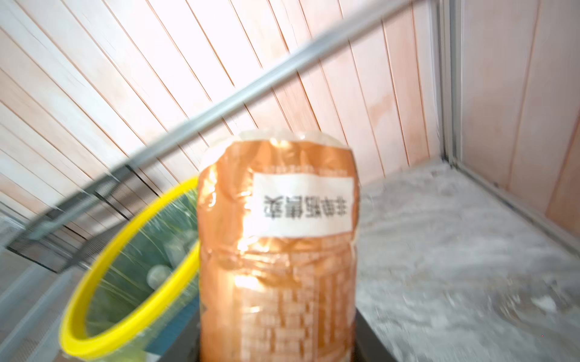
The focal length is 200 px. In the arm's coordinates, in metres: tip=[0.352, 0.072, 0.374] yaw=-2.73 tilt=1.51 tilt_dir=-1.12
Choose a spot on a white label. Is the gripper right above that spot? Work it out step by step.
White label: at (301, 205)
Where the gripper would land: (273, 292)
Error right in the picture ~ 0.034 m
Error up in the picture ~ -0.009 m, after correcting for the viewing angle (in raw pixels, the point is above the landing spot)
Picture right, in the arm's axes = (cos(yaw), sin(yaw)) = (cos(-2.73), sin(-2.73)) = (-0.916, -0.400)
Picture up, in the arm's axes = (-sin(yaw), cos(yaw)) = (0.400, -0.916)
Move = error right * picture right + error up * picture up = 0.034 * (-0.916, -0.400) + (-0.009) * (0.400, -0.916) = (-0.035, -0.005) m
Goal = tip + move = (0.352, 0.072) + (-0.035, -0.005) = (0.317, 0.067) m
Length of the move = sqrt((-0.035)**2 + (-0.005)**2) = 0.035 m
Lined up (within 0.02 m)? 0.035 >= 0.02, so no
